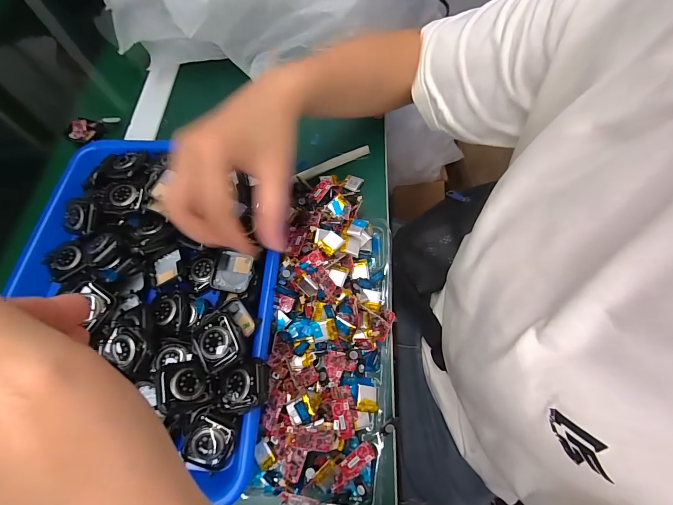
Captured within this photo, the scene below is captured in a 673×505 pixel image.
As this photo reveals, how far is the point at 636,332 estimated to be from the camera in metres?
0.164

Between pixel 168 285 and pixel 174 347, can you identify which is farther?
pixel 168 285

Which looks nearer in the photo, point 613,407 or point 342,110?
point 613,407

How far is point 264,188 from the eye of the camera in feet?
0.743

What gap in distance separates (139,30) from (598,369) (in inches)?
21.92

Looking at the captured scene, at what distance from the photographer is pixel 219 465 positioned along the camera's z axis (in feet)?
0.797

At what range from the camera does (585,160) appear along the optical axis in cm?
20.1

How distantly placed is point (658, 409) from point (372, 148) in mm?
327

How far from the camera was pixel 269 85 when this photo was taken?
0.240 m

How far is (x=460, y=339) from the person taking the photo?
324mm

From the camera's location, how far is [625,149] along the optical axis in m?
0.179

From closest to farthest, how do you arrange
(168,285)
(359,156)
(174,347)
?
(174,347) → (168,285) → (359,156)

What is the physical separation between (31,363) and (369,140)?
368 millimetres

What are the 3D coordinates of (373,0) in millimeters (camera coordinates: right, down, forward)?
(41, -283, 360)

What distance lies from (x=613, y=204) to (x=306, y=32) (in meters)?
0.354

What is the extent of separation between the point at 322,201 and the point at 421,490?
1.320 ft

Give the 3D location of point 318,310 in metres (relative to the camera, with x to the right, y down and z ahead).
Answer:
(-0.016, 0.052, 0.290)

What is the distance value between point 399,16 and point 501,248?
0.305m

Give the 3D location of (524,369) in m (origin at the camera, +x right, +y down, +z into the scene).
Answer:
(0.125, 0.078, 0.213)

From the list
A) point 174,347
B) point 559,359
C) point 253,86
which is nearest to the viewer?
point 559,359

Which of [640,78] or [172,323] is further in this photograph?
[172,323]

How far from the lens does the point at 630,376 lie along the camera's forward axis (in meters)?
0.162

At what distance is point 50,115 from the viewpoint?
144.8cm
